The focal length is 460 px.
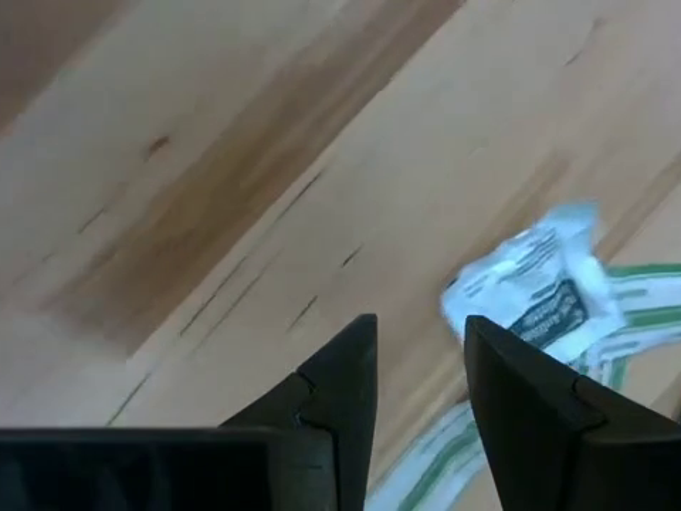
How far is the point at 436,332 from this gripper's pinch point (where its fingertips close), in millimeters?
27

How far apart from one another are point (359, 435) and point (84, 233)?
2.60 inches

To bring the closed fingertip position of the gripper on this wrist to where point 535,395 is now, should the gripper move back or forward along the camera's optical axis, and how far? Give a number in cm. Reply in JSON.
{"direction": "back", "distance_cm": 4.3}

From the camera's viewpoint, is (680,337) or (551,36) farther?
(680,337)

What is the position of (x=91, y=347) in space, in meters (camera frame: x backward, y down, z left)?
(-0.102, 0.020, 0.053)

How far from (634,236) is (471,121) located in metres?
0.08

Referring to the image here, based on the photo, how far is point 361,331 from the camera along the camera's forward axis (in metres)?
0.09

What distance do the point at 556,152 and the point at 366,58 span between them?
63 mm

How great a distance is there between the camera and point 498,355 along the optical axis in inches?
3.10

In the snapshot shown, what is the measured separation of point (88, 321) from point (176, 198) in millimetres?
32

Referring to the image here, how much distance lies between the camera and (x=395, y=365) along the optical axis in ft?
0.43

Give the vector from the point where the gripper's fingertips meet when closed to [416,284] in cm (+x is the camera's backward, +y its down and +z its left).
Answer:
(-1.7, -1.2, -0.2)

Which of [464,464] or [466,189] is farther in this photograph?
[464,464]

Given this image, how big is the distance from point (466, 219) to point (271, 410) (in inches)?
3.18

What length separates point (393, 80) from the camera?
10.4cm

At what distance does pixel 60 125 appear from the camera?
8.7cm

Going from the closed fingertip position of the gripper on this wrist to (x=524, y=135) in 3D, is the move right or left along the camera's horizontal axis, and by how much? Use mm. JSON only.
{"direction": "right", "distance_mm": 30}

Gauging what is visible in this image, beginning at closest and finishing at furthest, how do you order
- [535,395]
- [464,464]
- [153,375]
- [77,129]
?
[535,395]
[77,129]
[153,375]
[464,464]

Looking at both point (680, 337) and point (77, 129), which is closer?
point (77, 129)

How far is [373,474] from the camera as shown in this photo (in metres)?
0.14

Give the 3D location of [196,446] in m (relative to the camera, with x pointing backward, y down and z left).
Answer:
(-0.035, 0.014, 0.011)

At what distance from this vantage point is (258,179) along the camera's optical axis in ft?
0.33

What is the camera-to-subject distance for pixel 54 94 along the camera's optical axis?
8.5 centimetres

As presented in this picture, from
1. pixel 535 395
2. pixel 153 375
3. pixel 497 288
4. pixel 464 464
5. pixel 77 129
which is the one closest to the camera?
pixel 535 395

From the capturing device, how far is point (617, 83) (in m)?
0.12

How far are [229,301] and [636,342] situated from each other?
151 mm

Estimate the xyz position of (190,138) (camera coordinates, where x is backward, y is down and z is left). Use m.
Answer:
(-0.095, -0.023, 0.030)
